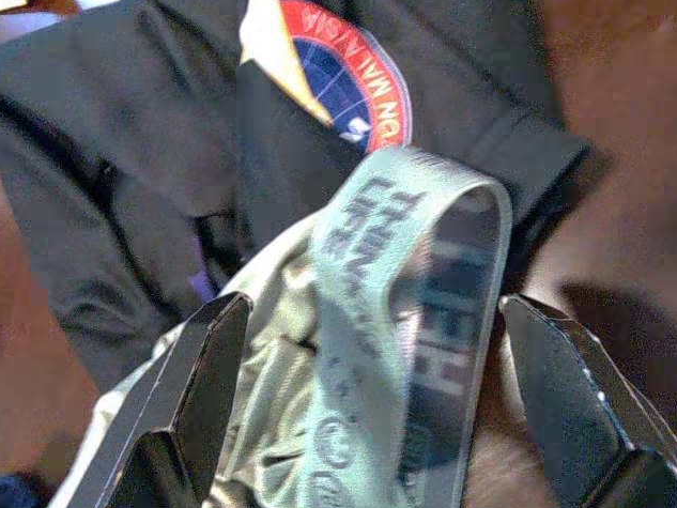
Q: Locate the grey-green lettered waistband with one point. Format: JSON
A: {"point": [419, 286]}
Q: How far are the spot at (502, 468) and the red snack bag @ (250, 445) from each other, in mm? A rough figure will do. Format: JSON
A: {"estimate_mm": null}
